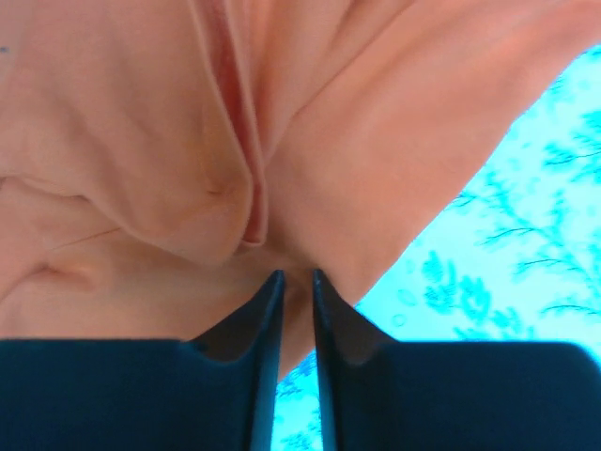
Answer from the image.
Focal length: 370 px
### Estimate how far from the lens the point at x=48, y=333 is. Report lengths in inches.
5.2

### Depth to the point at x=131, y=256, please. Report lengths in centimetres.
12.9

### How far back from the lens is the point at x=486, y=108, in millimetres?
139

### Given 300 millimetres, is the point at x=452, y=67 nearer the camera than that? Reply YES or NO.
YES

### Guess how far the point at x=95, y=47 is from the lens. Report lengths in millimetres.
111

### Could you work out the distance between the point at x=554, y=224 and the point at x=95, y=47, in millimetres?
199

